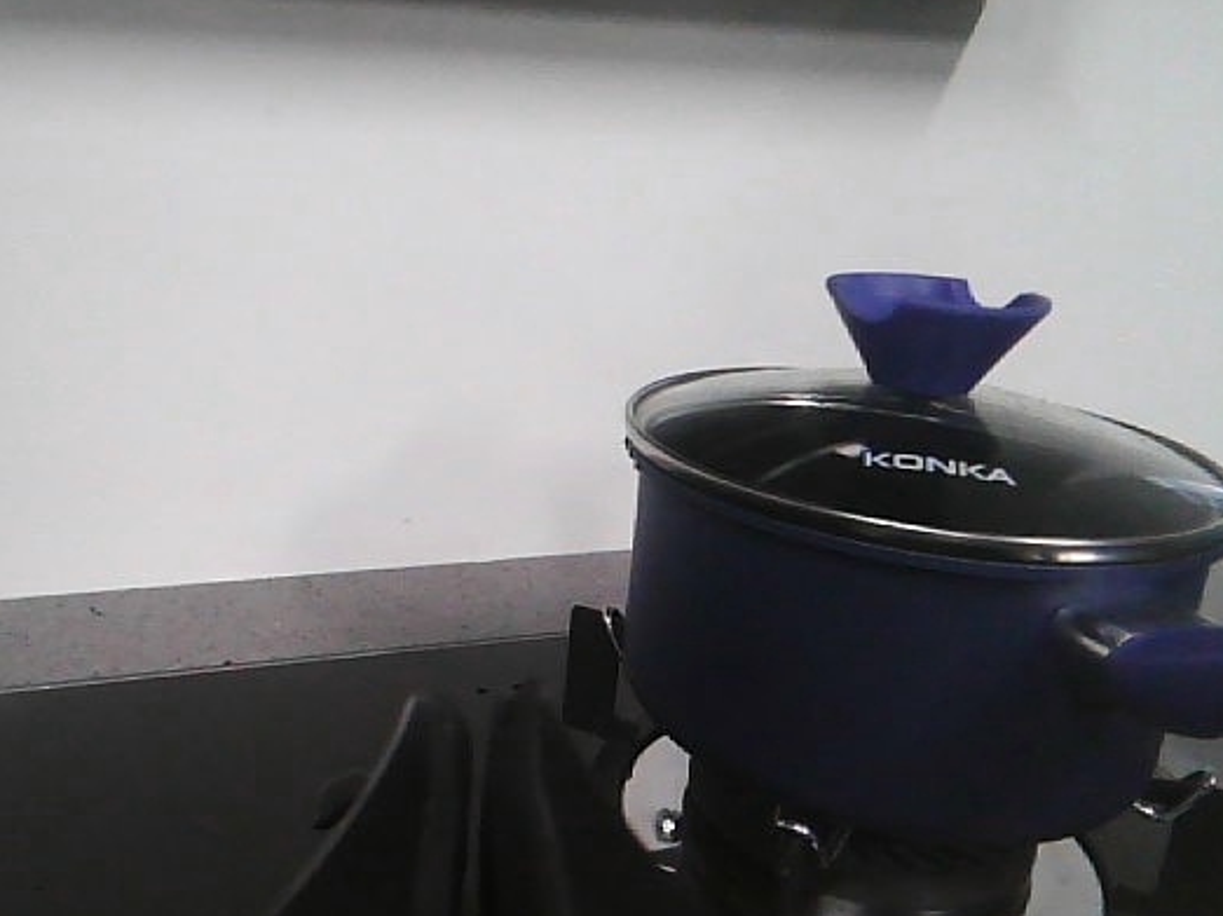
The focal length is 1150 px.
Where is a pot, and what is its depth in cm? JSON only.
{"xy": [914, 596], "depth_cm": 27.5}
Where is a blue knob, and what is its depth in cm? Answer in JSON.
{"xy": [926, 338], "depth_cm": 31.4}
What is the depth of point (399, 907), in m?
0.07
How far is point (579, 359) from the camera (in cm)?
59.2
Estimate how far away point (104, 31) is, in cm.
48.0
